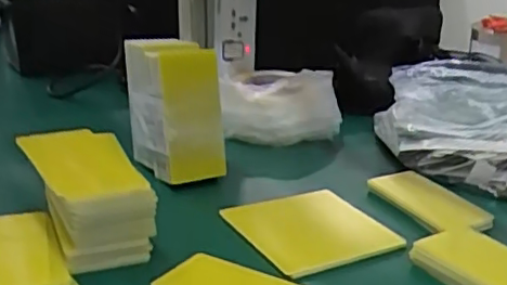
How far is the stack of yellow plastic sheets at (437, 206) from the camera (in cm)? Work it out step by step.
Edge pixels: (379, 176), (478, 231)
Actual size ≈ 13.0 cm
Size in the image = √((478 − 379)² + (231 − 176)²) = 113 px
Focal length ≈ 650 px
Distance = focal length × actual size / size in the image = 650 × 13.0 / 113 = 74.8 cm
